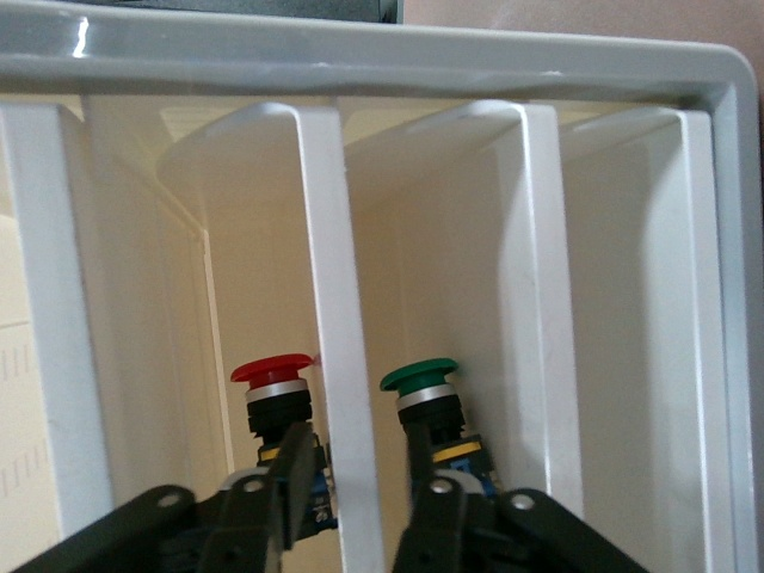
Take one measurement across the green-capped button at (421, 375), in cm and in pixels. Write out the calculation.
Actual size ≈ 3.7 cm
Opposite edges: (380, 388), (458, 365)
Size in the image = √((458 - 380)² + (388 - 365)²) = 81 px
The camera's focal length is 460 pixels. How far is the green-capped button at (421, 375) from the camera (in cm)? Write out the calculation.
Depth = focal length × actual size / size in the image = 460 × 3.7 / 81 = 21.0 cm
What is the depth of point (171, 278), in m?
0.21
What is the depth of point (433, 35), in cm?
12.4
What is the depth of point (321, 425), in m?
0.18
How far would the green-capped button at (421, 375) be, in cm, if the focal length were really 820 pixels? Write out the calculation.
Depth = focal length × actual size / size in the image = 820 × 3.7 / 81 = 37.5 cm
